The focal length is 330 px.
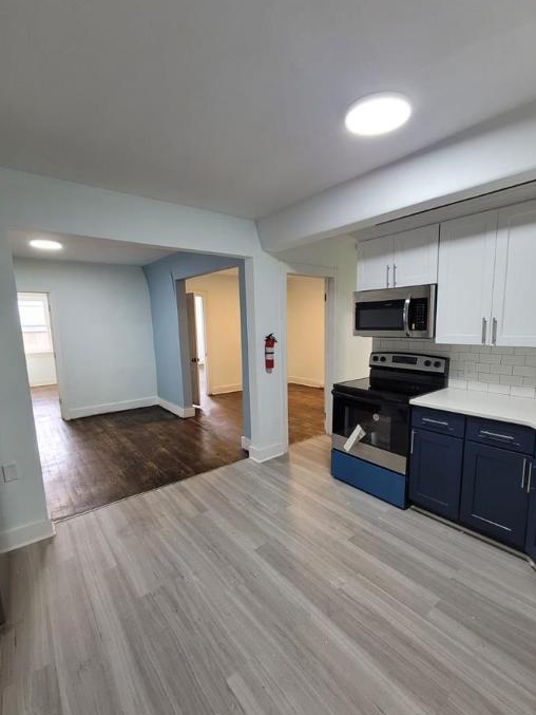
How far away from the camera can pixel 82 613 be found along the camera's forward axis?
1736 millimetres

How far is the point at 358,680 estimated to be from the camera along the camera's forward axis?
4.41 ft

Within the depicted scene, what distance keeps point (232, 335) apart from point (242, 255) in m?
3.59

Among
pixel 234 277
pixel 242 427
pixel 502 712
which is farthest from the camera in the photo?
pixel 234 277

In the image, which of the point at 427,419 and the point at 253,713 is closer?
the point at 253,713

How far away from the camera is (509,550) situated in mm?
2045

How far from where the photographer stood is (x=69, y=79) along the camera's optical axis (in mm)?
1404

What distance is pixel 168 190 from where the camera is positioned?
8.44ft

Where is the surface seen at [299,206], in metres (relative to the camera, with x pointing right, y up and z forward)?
(0.27, 1.29, 2.85)

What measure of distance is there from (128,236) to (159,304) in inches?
117

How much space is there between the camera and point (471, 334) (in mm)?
2287

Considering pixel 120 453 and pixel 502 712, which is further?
pixel 120 453

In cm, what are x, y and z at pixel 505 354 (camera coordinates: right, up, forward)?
(177, 2, 240)

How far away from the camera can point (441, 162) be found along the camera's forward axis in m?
1.89

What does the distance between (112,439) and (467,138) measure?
15.2ft

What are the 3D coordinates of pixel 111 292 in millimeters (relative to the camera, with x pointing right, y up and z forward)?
(-2559, 1064, 5524)

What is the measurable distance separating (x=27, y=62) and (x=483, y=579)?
10.8 feet

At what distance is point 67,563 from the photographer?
212 centimetres

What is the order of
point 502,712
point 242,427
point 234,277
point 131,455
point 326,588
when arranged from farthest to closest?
point 234,277, point 242,427, point 131,455, point 326,588, point 502,712

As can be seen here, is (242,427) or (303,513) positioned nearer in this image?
(303,513)

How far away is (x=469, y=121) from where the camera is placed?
1.68 meters

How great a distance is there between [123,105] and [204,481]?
2820 mm

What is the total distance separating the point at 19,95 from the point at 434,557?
3263mm
